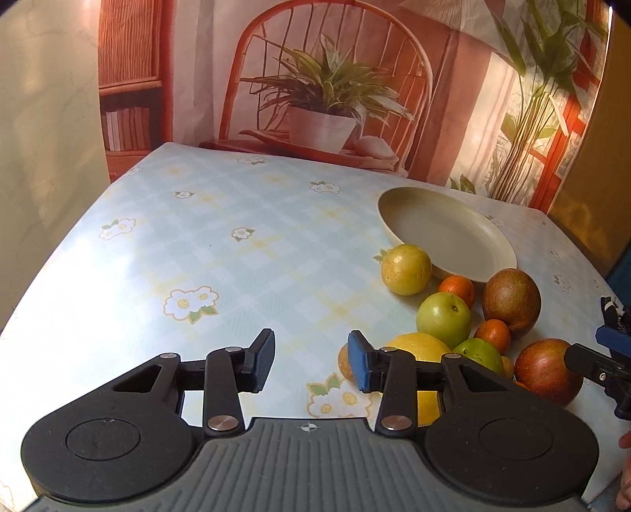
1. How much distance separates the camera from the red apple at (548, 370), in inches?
6
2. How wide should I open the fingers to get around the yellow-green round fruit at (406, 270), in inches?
2
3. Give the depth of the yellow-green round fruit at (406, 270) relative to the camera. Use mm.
247
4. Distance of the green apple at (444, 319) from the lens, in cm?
21
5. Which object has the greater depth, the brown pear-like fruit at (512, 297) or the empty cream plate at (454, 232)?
empty cream plate
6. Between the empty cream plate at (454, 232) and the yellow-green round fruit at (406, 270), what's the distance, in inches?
7
